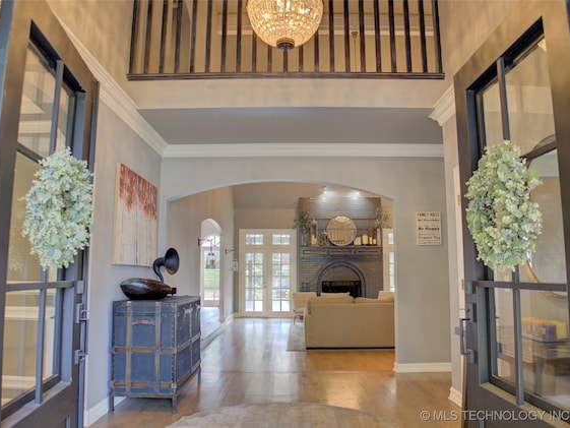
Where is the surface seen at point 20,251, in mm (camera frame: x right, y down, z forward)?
(-910, 129, 1485)

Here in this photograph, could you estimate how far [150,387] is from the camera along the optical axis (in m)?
3.70

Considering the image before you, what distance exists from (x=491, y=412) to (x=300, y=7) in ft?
9.39

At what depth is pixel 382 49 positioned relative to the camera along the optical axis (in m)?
7.06

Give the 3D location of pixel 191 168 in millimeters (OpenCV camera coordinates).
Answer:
(-1163, -568, 5398)

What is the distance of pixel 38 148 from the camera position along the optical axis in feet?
4.84

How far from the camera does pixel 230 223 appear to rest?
11.3 meters

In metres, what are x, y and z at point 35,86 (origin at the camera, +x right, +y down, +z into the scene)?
(-0.86, -0.44, 1.49)

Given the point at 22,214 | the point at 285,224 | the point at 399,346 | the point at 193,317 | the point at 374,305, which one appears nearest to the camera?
the point at 22,214

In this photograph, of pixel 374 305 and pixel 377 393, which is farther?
pixel 374 305

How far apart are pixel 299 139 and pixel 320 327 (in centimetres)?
305

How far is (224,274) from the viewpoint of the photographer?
10265 millimetres

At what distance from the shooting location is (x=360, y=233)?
11717 millimetres

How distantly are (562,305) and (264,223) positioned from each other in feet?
35.5

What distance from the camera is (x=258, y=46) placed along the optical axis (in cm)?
708

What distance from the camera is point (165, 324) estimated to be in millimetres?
3742

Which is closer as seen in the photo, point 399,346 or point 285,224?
point 399,346

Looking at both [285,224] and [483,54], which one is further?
[285,224]

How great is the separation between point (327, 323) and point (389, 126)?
3.32m

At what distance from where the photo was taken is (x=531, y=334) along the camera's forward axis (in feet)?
4.87

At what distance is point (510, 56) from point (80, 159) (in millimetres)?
1589

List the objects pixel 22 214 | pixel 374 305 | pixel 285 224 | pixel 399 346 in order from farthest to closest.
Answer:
pixel 285 224 > pixel 374 305 > pixel 399 346 > pixel 22 214

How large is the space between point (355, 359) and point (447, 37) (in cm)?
415
